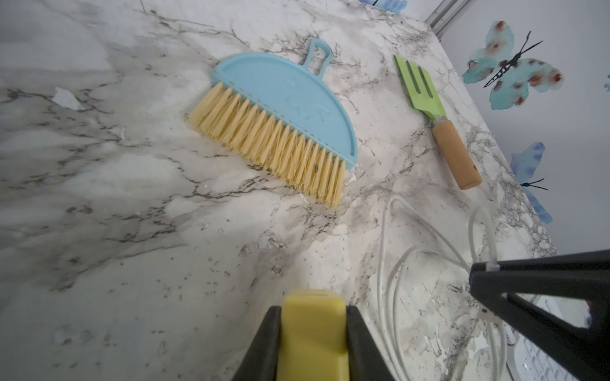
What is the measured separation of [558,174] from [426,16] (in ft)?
1.225

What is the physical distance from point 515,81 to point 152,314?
613 millimetres

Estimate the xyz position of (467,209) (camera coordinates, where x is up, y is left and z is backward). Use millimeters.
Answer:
(-18, -198, -265)

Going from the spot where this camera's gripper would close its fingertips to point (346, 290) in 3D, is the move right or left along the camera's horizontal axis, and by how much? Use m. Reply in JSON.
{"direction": "right", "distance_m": 0.027}

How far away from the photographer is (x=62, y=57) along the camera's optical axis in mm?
115

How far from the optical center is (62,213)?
0.315ft

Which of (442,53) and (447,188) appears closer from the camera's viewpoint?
(447,188)

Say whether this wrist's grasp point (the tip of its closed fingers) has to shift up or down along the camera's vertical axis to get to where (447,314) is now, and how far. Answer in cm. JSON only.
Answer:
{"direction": "down", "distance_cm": 5.0}

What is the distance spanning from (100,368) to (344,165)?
170 mm

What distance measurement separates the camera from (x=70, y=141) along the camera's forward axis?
0.105 m

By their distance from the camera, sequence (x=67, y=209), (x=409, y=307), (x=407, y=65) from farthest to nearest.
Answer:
1. (x=407, y=65)
2. (x=409, y=307)
3. (x=67, y=209)

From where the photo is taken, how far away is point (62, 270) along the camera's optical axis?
9.0 centimetres

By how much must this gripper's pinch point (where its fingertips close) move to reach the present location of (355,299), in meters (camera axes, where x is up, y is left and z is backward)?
(-0.019, -0.034, -0.056)

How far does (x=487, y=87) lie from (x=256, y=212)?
545 millimetres

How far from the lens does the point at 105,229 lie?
0.331 feet

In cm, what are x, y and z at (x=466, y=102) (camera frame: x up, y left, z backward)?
(15.8, -29.0, -39.0)

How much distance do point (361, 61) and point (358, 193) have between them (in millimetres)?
170

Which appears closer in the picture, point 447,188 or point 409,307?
point 409,307

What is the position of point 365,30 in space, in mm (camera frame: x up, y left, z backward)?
(210, -79, -293)

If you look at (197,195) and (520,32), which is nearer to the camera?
(197,195)

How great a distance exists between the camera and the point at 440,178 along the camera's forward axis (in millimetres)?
258

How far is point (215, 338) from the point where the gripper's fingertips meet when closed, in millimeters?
51

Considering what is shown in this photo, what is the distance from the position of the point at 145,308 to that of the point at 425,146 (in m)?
0.297

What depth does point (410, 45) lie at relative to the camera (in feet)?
1.157

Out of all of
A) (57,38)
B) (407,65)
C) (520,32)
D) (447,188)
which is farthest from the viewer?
(520,32)

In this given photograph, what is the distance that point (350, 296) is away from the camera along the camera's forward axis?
0.494 feet

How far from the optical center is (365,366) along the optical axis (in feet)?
0.190
